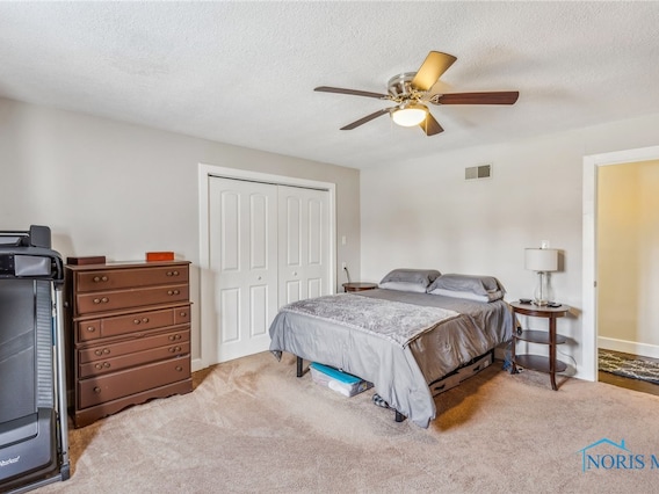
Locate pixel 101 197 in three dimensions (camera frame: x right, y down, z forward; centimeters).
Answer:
(-194, -42, 304)

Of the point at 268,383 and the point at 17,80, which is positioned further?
the point at 268,383

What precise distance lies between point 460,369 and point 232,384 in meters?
2.05

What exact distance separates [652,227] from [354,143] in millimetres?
3408

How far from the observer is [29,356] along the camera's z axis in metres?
2.21

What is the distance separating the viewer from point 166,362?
9.74 ft

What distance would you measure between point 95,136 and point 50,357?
5.94 ft

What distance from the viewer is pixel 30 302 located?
2.26 metres

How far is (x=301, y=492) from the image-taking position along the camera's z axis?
1.88 meters

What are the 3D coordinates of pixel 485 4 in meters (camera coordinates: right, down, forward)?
(0.70, -1.09, 1.58)

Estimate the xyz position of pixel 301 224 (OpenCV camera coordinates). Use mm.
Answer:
(-369, -294, 4623)

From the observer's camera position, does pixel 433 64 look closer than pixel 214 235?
Yes

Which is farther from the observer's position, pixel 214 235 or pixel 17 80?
pixel 214 235

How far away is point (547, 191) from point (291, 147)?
2.72m

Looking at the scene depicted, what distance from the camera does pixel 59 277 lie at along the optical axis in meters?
2.06

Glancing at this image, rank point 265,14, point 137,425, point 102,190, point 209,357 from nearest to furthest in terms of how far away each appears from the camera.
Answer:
1. point 265,14
2. point 137,425
3. point 102,190
4. point 209,357

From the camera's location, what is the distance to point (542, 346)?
11.7 feet

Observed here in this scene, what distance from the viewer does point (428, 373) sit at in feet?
8.06

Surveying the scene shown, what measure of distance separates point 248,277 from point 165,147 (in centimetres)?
160

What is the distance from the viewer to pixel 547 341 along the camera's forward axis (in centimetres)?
315

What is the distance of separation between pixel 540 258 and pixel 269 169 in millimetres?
3009

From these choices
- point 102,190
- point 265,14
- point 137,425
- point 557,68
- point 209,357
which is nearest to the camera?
point 265,14

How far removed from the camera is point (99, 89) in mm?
2479
